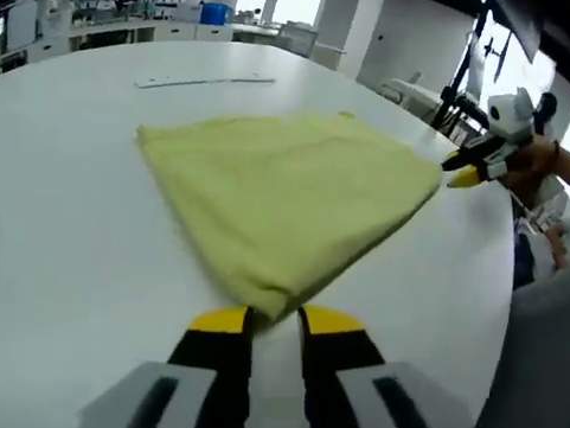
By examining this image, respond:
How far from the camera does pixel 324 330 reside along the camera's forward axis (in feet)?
0.309

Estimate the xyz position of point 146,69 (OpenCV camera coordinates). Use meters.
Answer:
(-0.295, -0.309, 0.411)

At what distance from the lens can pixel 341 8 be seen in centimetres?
308.4

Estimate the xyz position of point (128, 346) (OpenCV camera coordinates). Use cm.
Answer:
(-8.0, 7.1, 9.8)

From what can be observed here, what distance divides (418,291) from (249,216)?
149mm

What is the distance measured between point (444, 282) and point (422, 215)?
94 mm

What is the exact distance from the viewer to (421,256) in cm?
21.0

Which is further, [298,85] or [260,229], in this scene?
[298,85]

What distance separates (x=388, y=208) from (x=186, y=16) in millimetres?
3087

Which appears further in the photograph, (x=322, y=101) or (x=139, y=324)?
(x=322, y=101)

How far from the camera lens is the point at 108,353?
3.57 inches

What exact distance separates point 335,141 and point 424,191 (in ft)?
0.464

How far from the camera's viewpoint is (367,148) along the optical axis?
0.338 meters

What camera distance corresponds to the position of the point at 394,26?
11.702 ft

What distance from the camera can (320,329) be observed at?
95 millimetres

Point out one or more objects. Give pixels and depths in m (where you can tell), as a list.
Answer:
- yellow garment [280,191]: 0.214 m
- big table [25,232]
- thin white strip [203,80]: 0.407 m

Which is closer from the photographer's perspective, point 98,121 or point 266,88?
point 98,121

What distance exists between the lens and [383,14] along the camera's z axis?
3578 mm
